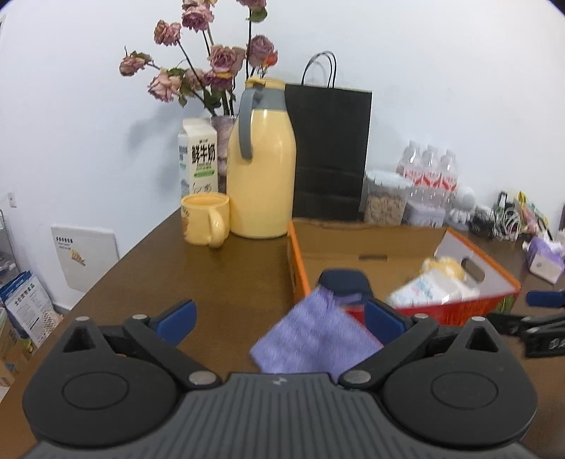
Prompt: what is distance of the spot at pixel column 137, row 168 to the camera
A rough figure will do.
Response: approximately 75 cm

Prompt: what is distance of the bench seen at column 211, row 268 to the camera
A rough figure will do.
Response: approximately 42 cm

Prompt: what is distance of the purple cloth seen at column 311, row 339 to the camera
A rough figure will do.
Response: approximately 22 cm

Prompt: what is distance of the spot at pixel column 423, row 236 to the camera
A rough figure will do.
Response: approximately 46 cm

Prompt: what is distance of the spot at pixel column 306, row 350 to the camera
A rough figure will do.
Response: approximately 22 cm

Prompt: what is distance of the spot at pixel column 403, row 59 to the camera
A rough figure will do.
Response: approximately 57 cm

